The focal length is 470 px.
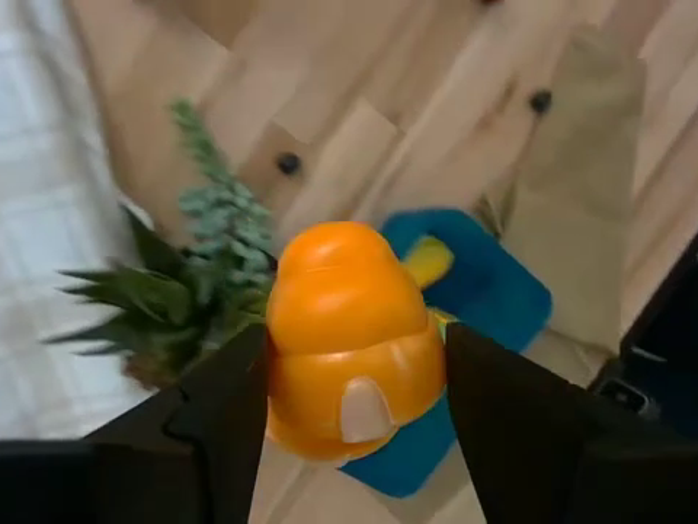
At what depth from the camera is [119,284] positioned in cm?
22.1

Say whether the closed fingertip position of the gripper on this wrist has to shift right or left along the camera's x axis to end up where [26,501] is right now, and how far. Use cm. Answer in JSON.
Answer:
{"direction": "left", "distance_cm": 2.8}

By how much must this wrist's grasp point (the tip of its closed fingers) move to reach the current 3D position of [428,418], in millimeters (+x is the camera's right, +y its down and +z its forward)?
(58, 102, 261)

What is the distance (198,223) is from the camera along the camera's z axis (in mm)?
302

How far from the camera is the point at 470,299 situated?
403mm

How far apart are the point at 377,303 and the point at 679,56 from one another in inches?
18.57

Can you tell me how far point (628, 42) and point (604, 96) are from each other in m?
0.059

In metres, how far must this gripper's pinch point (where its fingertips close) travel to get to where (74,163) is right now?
0.220

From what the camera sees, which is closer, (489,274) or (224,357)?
(224,357)

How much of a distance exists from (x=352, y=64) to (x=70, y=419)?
0.986ft

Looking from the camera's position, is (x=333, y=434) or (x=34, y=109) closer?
(x=333, y=434)

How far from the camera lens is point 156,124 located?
0.290m

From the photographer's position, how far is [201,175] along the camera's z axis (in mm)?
307

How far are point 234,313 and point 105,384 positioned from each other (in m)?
0.109

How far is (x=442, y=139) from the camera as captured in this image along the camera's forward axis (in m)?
0.364

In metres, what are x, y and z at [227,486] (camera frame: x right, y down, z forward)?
(-0.018, 0.034, 0.070)

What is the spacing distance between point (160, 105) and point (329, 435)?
0.259m

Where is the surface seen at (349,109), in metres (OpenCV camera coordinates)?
(0.000, -0.107, 0.333)

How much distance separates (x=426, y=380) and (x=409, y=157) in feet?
0.923

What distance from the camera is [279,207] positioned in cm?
33.2

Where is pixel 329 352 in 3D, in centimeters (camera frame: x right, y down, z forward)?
(-0.4, 1.8, 9.6)

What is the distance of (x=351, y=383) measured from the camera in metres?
0.094

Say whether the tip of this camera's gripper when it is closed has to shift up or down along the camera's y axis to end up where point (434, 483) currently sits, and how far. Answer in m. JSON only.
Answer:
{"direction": "down", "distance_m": 0.190}

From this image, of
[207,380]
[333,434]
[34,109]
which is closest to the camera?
[207,380]

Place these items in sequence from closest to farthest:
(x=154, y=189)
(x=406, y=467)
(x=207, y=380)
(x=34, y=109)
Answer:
(x=207, y=380), (x=34, y=109), (x=154, y=189), (x=406, y=467)

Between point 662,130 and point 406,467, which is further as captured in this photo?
point 662,130

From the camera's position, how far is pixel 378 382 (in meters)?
0.095
